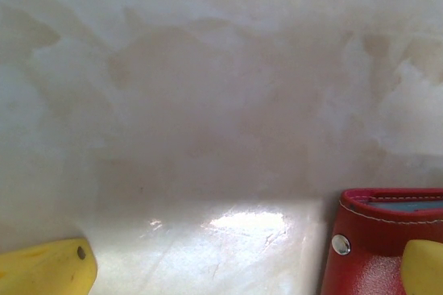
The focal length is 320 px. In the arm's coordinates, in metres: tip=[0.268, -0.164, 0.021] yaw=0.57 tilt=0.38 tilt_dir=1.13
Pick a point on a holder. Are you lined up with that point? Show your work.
Holder: at (365, 272)
Where the gripper would land: (234, 233)
Offset right in the image ≈ 0.039 m
Offset up in the image ≈ -0.012 m
Image right, in the arm's axes = (cos(yaw), sin(yaw)) = (cos(0.57), sin(0.57)) = (0.842, 0.540)
Image up, in the arm's axes = (-sin(yaw), cos(yaw)) = (-0.540, 0.842)
Move = offset right × image right + offset up × image up = 0.039 × (0.842, 0.540) + (-0.012) × (-0.540, 0.842) = (0.039, 0.011) m
Target = tip + move = (0.268, -0.164) + (0.039, 0.011) = (0.307, -0.153) m
Length of the move = √(0.039² + 0.011²) = 0.041 m
Lined up (within 0.02 m)? 0.041 ≥ 0.02, so no
